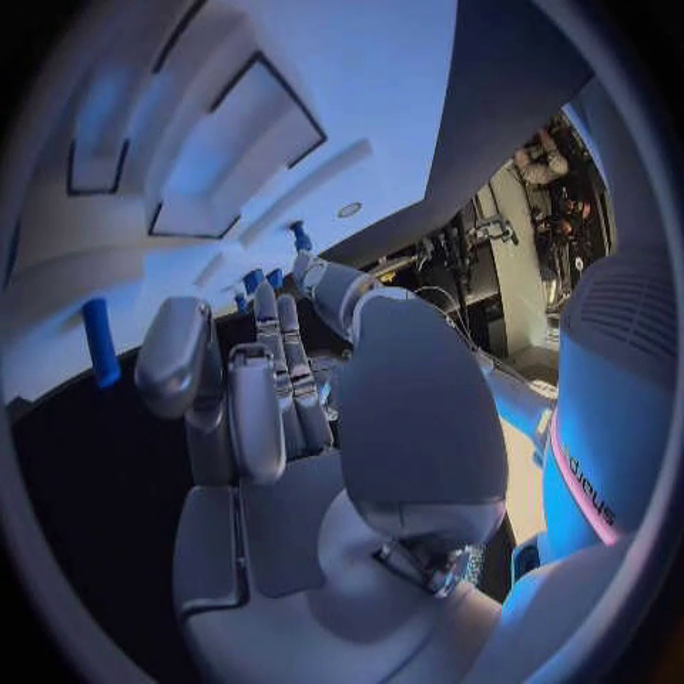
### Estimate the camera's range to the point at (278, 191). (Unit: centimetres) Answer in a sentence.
From the lens, the point at (278, 191) is about 10.1 centimetres away.

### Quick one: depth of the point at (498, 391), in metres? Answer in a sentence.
The camera sees the point at (498, 391) at a depth of 0.384 metres.

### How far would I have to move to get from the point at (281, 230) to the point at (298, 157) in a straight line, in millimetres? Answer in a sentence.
The vector from the point at (281, 230) to the point at (298, 157) has a length of 86 millimetres.

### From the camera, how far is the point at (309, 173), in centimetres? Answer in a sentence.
Along the camera's viewing axis, the point at (309, 173) is 9.8 centimetres out.

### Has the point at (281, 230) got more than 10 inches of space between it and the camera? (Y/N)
N.

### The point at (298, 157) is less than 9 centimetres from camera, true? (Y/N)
Y.

